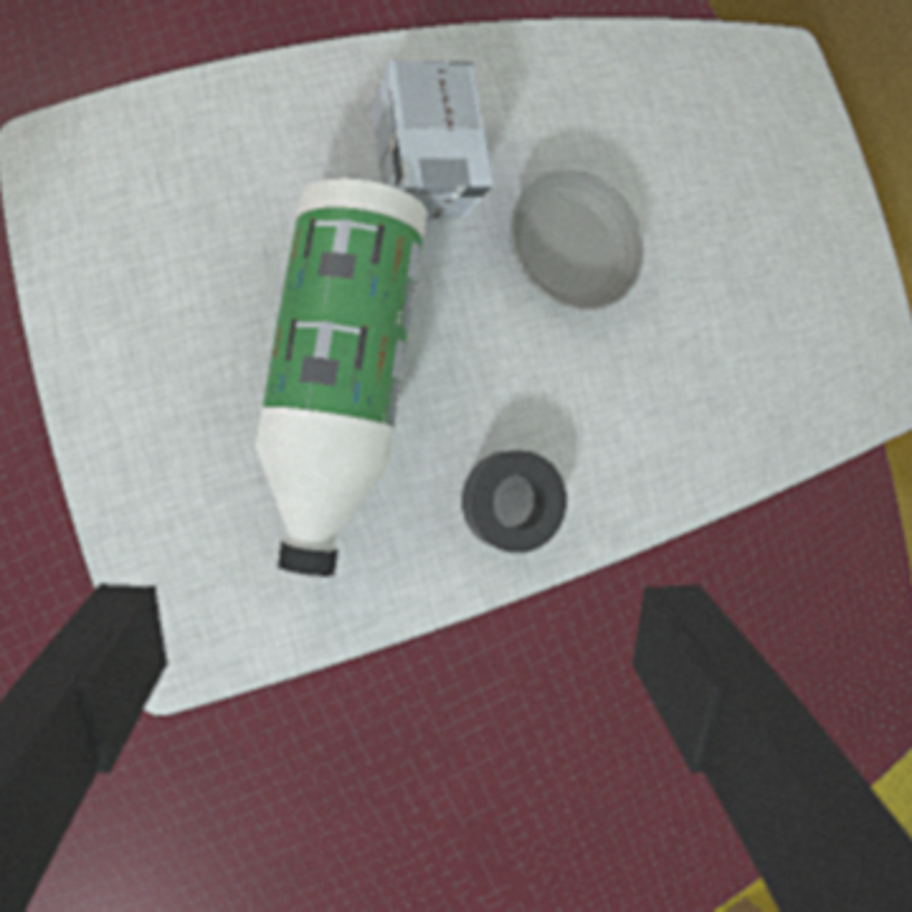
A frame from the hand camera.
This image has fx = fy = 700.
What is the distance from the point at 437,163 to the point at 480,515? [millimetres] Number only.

191

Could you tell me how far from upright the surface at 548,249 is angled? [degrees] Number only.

90

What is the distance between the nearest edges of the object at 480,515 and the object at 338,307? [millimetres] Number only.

53

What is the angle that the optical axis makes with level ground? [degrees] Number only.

74

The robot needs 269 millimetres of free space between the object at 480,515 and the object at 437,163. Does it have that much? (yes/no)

No.

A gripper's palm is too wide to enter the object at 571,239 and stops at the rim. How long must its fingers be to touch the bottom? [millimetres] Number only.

17

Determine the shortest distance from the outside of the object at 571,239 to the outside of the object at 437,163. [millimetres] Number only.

22

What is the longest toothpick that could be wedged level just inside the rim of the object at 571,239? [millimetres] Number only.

86

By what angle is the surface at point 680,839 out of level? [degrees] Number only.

0

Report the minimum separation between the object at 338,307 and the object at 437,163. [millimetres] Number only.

6

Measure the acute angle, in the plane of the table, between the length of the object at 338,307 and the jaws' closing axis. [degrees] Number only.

82

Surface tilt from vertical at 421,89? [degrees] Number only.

90

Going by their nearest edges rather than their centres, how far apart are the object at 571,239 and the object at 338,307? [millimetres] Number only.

55

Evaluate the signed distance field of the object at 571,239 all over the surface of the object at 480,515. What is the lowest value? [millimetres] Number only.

87

